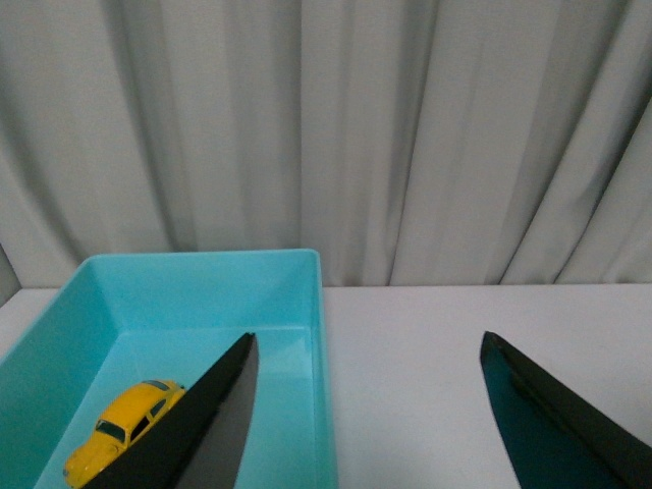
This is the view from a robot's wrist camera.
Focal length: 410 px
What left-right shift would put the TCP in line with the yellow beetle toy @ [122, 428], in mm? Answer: 166 mm left
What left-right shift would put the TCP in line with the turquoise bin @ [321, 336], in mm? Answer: 12 mm left
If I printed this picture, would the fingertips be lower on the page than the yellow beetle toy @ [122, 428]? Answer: No
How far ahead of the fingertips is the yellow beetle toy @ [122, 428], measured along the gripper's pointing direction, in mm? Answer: Roughly 125 mm
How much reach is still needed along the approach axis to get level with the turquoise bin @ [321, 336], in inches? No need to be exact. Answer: Roughly 6 in
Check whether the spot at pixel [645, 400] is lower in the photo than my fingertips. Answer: Yes
